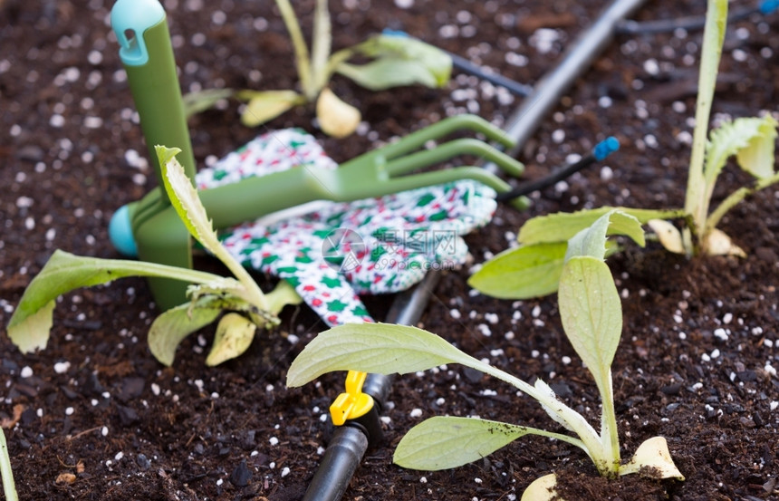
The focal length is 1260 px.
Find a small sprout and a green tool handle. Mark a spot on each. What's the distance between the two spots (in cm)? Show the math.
Small sprout: pixel (483, 434), depth ≈ 59.3 cm
Green tool handle: pixel (160, 101), depth ≈ 64.7 cm
Gap in the image plane ≈ 22.9 cm
Depth gap = 64.7 − 59.3 = 5.4 cm
Total distance = √(gap in the image plane² + depth gap²) = √(22.9² + 5.4²) = 23.5 cm
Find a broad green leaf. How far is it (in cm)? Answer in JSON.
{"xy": [412, 360], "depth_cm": 58.2}
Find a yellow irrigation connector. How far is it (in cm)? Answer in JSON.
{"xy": [351, 399], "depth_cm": 61.5}
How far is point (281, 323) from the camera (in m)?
0.696
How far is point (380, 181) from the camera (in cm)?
71.7
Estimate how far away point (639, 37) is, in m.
0.923
